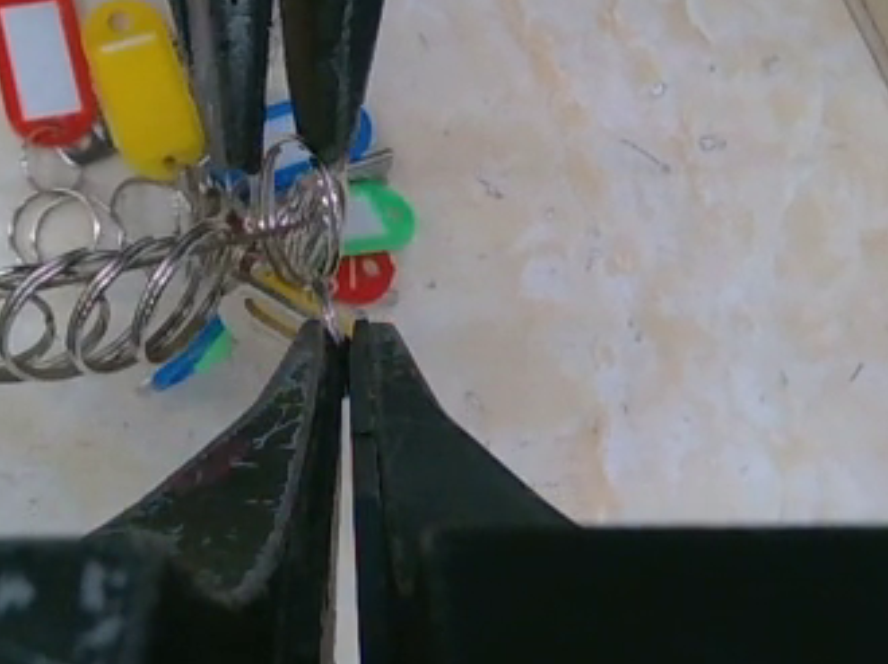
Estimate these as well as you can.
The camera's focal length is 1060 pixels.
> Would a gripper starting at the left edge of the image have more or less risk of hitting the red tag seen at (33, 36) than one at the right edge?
more
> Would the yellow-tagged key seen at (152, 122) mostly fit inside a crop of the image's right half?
no
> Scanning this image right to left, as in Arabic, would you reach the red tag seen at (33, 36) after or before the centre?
after
